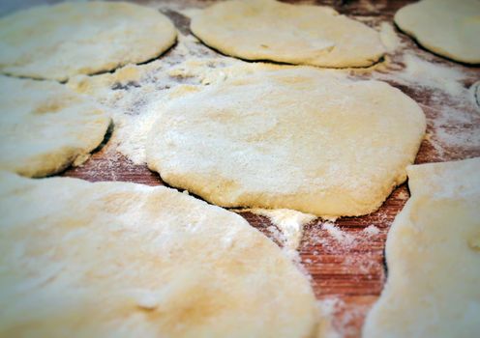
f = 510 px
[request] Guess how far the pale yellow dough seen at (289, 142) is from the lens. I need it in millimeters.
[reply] Approximately 277 millimeters
